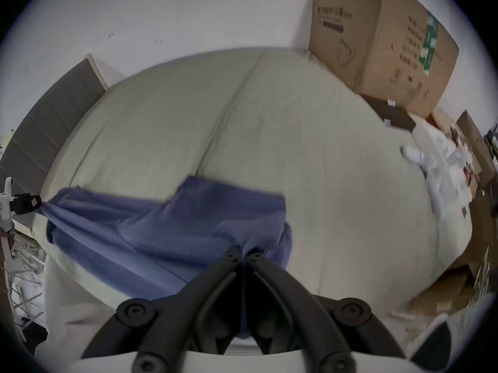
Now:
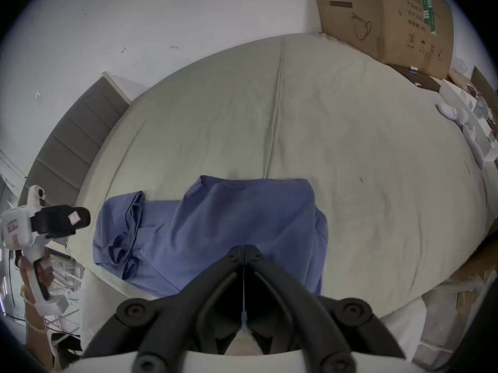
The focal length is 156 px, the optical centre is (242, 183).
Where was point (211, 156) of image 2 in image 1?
[151, 173]
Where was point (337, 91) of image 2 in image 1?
[285, 121]
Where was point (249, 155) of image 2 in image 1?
[178, 179]
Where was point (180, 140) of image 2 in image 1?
[132, 149]
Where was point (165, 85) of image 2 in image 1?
[140, 79]
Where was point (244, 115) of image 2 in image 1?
[188, 135]
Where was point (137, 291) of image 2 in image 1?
[88, 279]
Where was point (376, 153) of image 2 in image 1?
[296, 195]
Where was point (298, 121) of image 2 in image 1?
[230, 151]
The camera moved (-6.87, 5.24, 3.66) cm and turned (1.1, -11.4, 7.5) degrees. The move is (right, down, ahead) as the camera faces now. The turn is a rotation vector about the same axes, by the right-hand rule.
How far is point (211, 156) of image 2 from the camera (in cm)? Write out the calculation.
In image 1: (151, 173)
Lens distortion: too large to triangulate
Depth ≈ 26.8 cm
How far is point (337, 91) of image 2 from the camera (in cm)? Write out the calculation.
In image 1: (285, 121)
Lens distortion: too large to triangulate
Depth ≈ 25.4 cm
